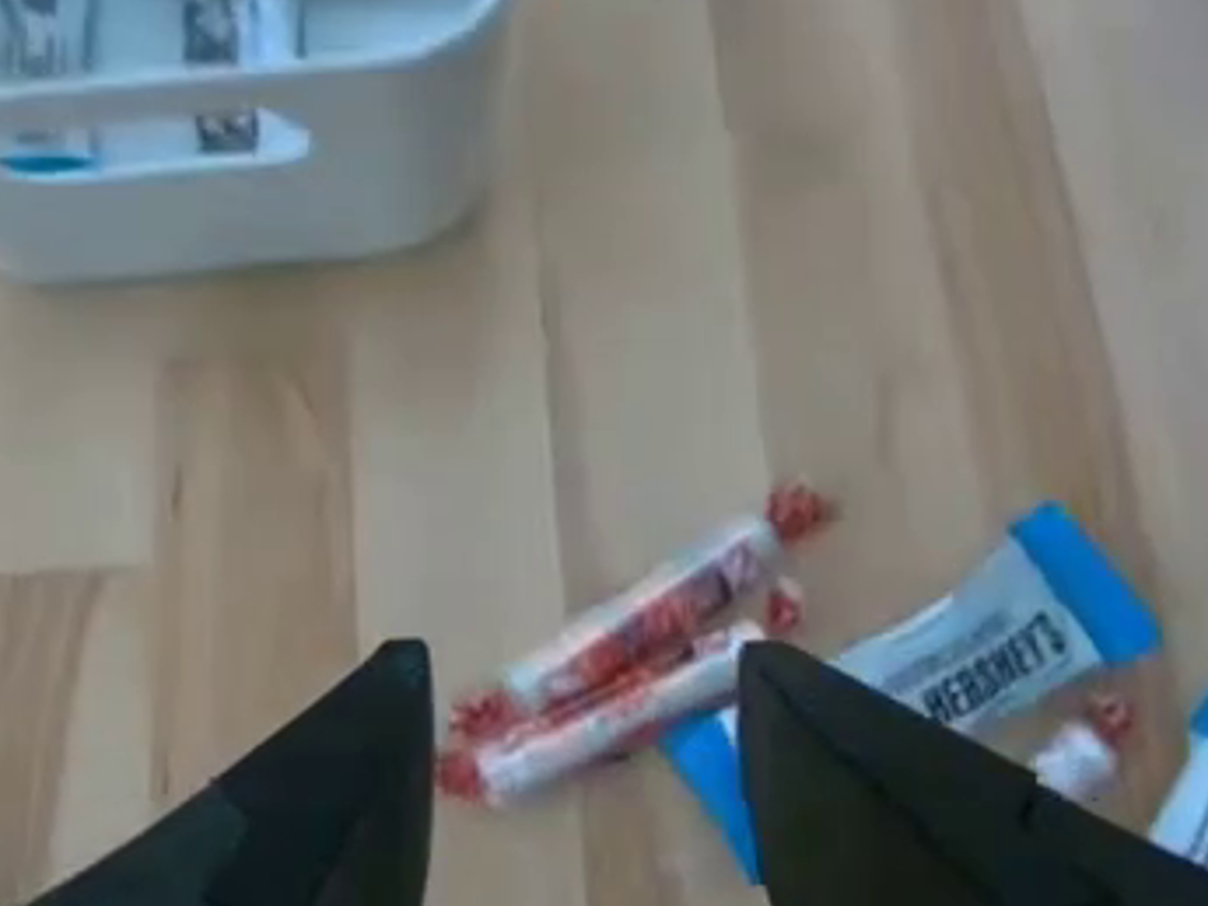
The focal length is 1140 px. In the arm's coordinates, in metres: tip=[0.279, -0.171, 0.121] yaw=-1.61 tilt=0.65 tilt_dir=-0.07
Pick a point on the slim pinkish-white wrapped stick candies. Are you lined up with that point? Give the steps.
Slim pinkish-white wrapped stick candies: pixel (625, 652)
Spot straight below the gripper: (530, 764)
Offset right in the image ≈ 0.019 m
Offset up in the image ≈ 0.021 m
Image right, in the arm's axes = (cos(yaw), sin(yaw)) = (cos(-1.61), sin(-1.61)) = (-0.039, -0.999)
Image up, in the arm's axes = (-sin(yaw), cos(yaw)) = (0.999, -0.039)
Move = offset right · image right + offset up · image up = 0.019 · (-0.039, -0.999) + 0.021 · (0.999, -0.039) = (0.020, -0.020) m
New position = tip + move = (0.279, -0.171) + (0.020, -0.020) = (0.299, -0.191) m
Distance to move = √(0.020² + (-0.020)²) = 0.028 m
Lined up (within 0.02 m)? 0.028 ≥ 0.02, so no
